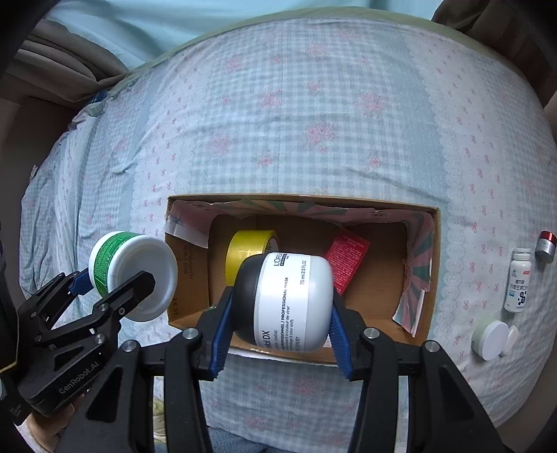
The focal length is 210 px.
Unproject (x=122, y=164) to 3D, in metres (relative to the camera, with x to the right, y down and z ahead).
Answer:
(-0.388, -0.184, 0.402)

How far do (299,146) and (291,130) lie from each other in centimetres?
3.0

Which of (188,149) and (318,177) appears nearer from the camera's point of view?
(318,177)

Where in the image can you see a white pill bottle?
(519, 285)

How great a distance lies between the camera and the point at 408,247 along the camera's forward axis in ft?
0.768

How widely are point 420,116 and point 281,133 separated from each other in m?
0.223

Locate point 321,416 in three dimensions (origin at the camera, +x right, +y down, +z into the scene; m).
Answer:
(0.072, 0.302, 0.267)

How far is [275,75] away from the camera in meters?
0.297

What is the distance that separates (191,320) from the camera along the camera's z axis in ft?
0.837

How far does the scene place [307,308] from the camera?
0.093 metres

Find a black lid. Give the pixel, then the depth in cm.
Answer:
(247, 299), 9.9 cm

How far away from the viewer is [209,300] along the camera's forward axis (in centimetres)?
32.2

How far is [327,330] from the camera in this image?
0.096 m

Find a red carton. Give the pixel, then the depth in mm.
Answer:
(346, 258), 234 mm

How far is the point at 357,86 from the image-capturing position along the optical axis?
0.854 ft

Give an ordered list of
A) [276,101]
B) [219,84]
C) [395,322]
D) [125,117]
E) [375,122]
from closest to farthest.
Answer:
[395,322] → [375,122] → [276,101] → [219,84] → [125,117]

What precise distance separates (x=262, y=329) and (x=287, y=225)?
0.203 m

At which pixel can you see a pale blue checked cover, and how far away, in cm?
(313, 122), 28.1 cm

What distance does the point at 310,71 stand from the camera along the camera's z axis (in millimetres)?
280

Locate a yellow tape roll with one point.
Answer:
(243,254)

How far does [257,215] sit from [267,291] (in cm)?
20.9

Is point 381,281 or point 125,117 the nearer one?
point 381,281
